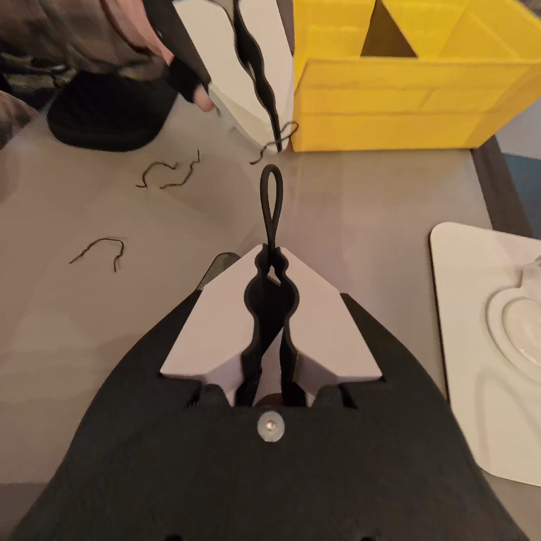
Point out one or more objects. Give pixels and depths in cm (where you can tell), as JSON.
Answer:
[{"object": "folded black HDMI cable", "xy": [271, 202]}, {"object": "yellow box", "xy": [410, 102], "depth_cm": 24.3}]

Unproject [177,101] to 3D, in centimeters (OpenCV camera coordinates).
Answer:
(-13.2, -24.1, 32.4)

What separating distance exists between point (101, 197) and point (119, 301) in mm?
123

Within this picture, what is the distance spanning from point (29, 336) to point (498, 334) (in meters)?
0.397

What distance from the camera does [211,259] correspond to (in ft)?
0.732

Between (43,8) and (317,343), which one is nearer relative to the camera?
(317,343)

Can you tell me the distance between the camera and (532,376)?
0.189m

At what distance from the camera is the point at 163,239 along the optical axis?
0.747 feet

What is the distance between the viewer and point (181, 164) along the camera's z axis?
0.271m

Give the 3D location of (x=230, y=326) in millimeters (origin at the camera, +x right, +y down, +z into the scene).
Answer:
(-14, 19, 78)

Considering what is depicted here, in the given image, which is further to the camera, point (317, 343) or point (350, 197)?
point (350, 197)

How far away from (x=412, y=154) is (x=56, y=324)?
0.437 metres

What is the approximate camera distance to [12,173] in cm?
24.7

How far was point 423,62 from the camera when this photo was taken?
20.6 cm

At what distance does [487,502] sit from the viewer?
43 mm

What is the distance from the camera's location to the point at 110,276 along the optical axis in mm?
209

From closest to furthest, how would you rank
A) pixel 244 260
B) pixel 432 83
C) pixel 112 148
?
pixel 244 260
pixel 432 83
pixel 112 148

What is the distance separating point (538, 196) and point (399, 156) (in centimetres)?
18.1
